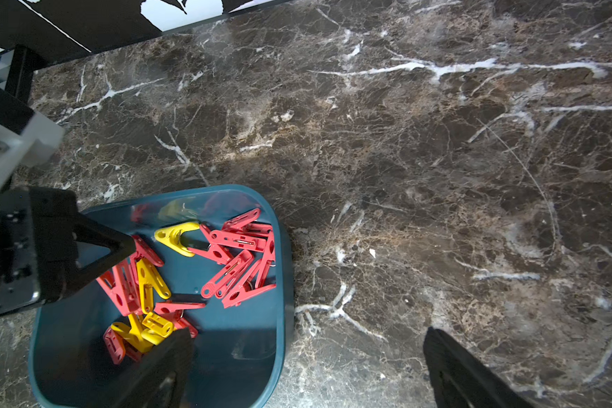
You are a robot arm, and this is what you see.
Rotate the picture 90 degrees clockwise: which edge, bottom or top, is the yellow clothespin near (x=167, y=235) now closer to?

top

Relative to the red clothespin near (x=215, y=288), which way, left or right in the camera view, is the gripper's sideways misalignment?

right

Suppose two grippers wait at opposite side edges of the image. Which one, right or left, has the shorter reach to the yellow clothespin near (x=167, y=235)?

left

